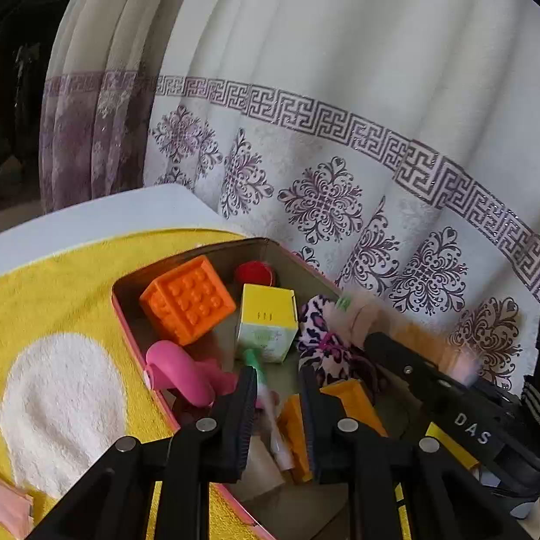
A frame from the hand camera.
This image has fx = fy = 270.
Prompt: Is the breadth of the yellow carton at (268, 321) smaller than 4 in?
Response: Yes.

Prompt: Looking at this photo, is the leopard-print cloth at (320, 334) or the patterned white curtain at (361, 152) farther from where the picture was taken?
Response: Farther: the patterned white curtain

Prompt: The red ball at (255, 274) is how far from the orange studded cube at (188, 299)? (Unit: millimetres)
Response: Estimated: 96 mm.

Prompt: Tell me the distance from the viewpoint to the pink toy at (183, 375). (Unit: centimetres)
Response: I'd estimate 12.7 cm.

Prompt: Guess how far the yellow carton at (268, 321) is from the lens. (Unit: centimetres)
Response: Depth: 20.1 cm.

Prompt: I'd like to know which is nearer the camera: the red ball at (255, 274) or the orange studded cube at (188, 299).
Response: Should be the orange studded cube.

